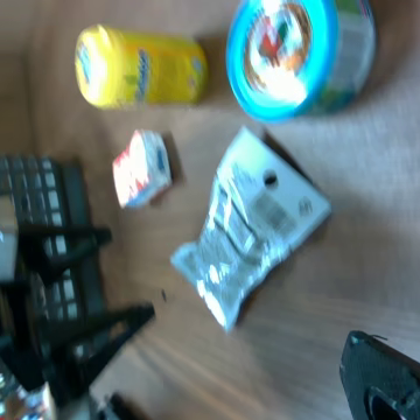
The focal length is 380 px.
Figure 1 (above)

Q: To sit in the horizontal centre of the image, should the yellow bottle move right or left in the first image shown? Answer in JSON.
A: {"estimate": "right"}
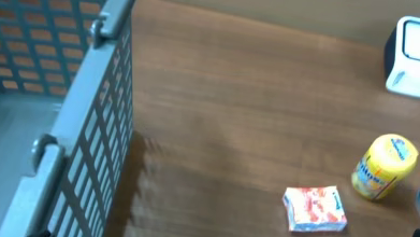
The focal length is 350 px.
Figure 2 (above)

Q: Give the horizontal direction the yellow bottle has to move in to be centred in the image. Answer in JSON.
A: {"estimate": "left"}
